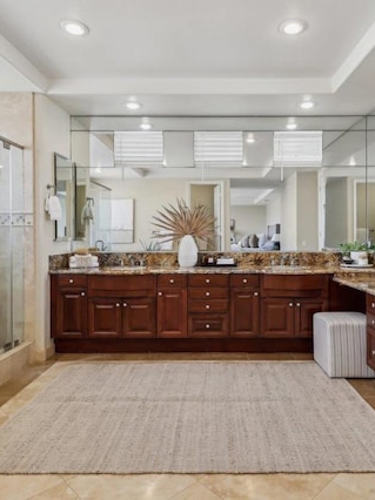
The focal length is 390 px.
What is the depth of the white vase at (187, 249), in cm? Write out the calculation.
Edge pixels: (187, 234), (187, 268)
Actual size ≈ 37.6 cm
Apparent size = 268 - 234 = 34 px
Distance = focal length · actual size / apparent size = 390 · 37.6 / 34 = 431.3 cm
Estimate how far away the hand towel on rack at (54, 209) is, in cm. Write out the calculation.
Edge pixels: (51, 194), (56, 220)
Actual size ≈ 26.2 cm
Apparent size = √((56 - 51)² + (220 - 194)²) = 26 px
Distance = focal length · actual size / apparent size = 390 · 26.2 / 26 = 393.0 cm
